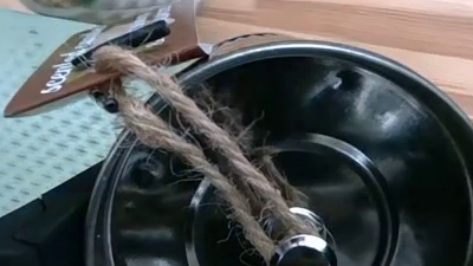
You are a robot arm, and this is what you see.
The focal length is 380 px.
### Where along the depth axis is the silvery cylindrical candle stick holder @ (x=334, y=167), counting from the camera (mm)?
84 mm.

### How far do I shift left or right to line up with the silvery cylindrical candle stick holder @ (x=334, y=167) (mm)?
9 mm to the right.

